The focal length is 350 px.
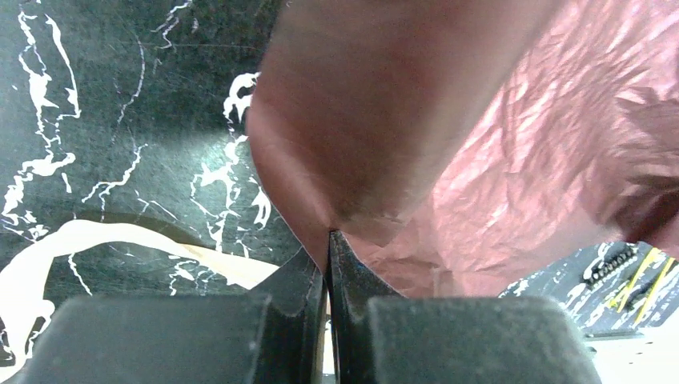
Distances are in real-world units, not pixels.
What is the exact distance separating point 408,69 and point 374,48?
2.5cm

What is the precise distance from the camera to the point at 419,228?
0.286m

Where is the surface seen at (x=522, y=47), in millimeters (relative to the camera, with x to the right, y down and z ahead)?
(130, -102, 235)

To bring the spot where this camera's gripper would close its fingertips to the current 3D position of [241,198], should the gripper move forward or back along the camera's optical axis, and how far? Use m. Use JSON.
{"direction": "forward", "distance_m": 0.070}

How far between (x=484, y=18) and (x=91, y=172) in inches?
9.54

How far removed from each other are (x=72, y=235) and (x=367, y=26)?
8.01 inches

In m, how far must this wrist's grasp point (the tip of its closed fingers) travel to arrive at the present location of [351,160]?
0.087

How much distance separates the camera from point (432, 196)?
0.904 ft

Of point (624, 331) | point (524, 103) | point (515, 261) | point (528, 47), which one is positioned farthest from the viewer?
point (624, 331)

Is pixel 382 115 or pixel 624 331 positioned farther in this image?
pixel 624 331

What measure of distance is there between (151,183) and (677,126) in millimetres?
430

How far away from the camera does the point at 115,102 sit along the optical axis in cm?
17.0

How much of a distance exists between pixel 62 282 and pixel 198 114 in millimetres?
134

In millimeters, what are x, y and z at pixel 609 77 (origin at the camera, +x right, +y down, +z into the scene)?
(222, -95, 274)

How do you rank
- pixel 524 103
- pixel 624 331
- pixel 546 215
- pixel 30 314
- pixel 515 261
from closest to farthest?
pixel 30 314 < pixel 524 103 < pixel 546 215 < pixel 515 261 < pixel 624 331

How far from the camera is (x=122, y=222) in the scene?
20.0 centimetres

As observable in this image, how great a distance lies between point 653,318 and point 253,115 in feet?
2.614

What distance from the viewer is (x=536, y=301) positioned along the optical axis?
0.111 ft

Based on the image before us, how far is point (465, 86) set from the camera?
0.742ft

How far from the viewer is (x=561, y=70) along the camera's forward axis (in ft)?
0.849

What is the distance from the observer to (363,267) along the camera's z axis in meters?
0.099

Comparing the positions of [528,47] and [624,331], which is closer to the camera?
[528,47]

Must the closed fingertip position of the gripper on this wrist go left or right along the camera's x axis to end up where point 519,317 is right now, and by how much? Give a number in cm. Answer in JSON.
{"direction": "right", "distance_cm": 2.0}

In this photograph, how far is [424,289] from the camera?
319mm

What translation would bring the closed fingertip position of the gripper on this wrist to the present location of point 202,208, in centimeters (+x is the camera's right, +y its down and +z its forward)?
(-7.8, -1.0, 6.5)

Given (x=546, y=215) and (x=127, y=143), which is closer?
(x=127, y=143)

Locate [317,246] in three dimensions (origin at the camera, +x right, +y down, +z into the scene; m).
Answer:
(-0.005, 0.018, 0.120)
